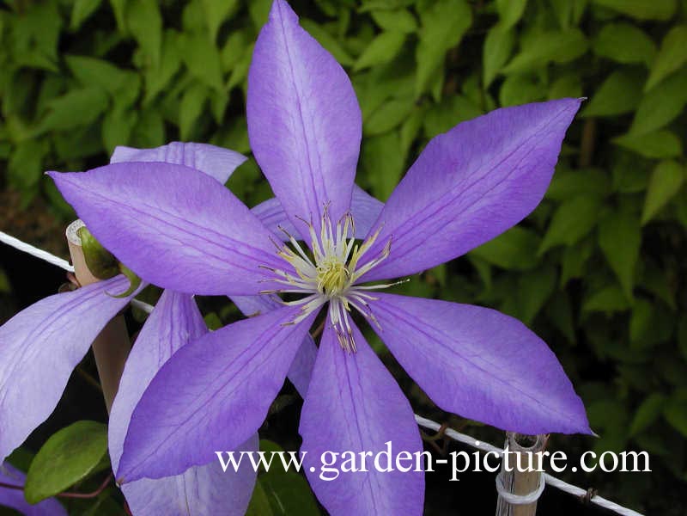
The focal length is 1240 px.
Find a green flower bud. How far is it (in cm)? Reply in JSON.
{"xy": [97, 256], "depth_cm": 37.0}
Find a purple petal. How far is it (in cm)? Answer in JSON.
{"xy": [173, 226], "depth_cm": 33.8}
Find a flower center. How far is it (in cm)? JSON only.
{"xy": [330, 274], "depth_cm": 35.2}
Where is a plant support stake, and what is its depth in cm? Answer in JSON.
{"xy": [110, 335], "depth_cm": 43.6}
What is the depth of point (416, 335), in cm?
33.9
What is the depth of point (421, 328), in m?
0.339
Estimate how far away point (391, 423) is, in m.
0.334
